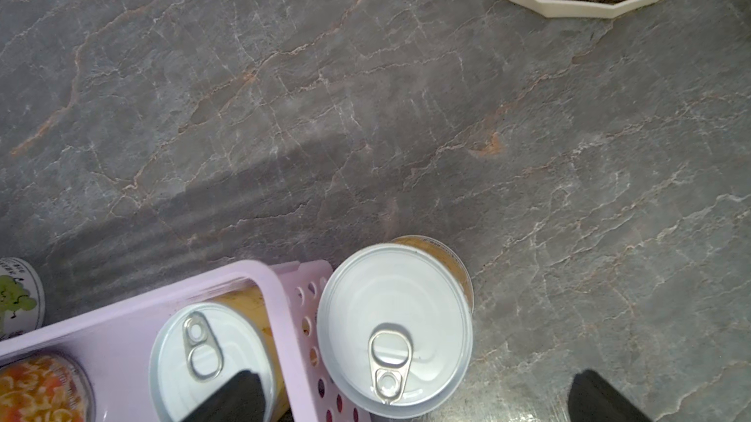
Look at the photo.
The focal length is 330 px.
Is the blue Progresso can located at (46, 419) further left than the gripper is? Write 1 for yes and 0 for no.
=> 1
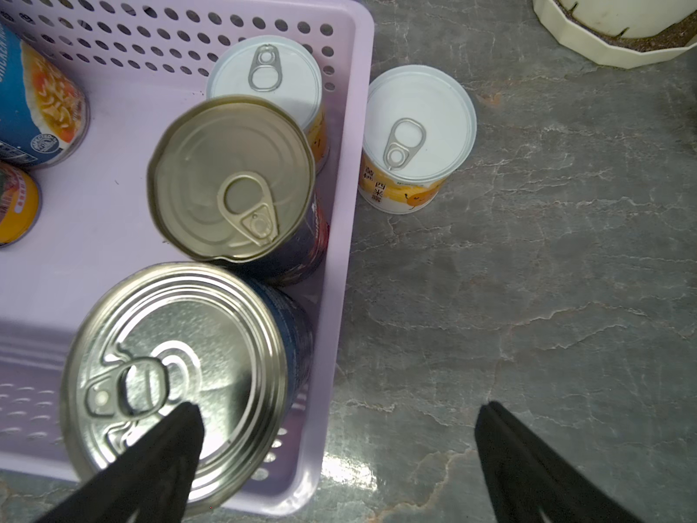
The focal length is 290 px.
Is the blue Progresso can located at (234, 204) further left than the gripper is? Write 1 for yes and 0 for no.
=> 1
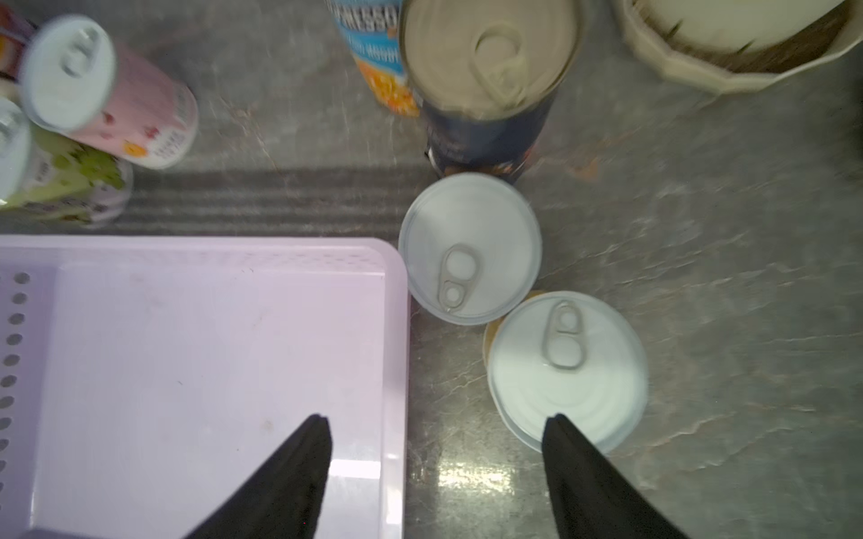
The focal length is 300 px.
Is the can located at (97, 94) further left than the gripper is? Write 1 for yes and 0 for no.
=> 1
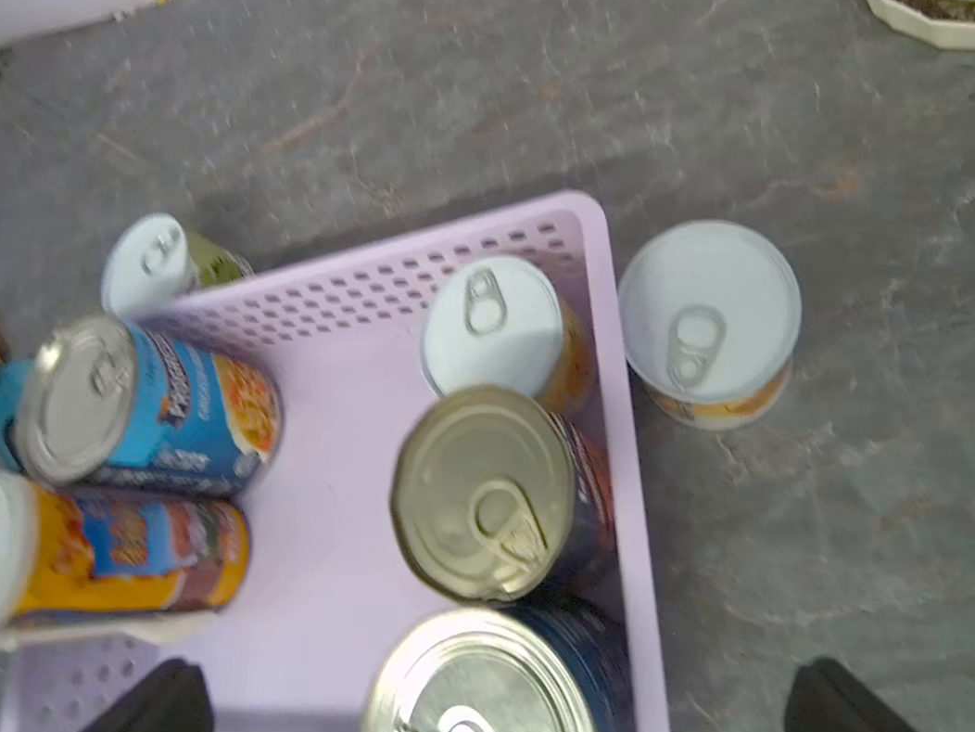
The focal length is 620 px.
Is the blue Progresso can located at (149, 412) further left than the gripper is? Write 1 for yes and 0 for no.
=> 1
